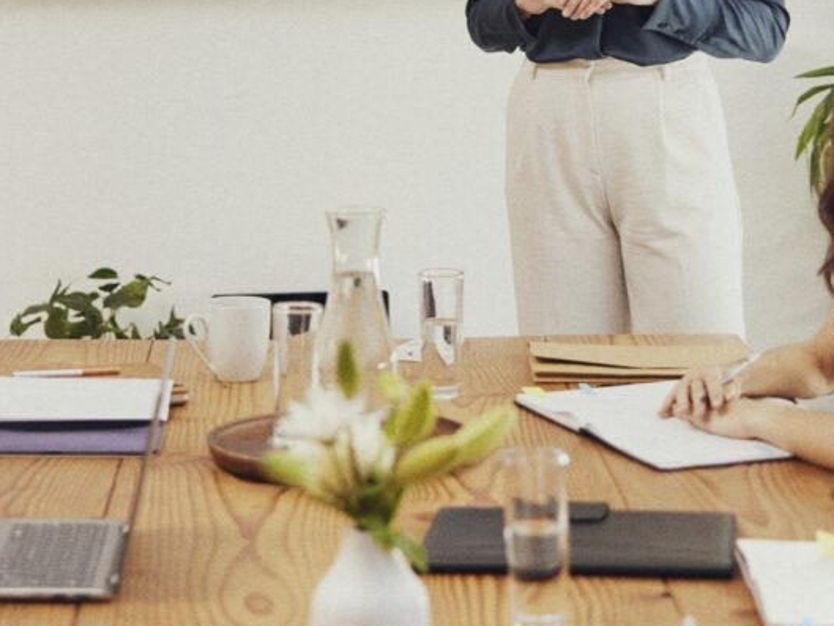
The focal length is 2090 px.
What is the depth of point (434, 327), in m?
2.715
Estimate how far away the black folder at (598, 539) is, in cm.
201.6
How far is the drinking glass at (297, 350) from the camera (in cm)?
246.9
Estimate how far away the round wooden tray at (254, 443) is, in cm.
240.6
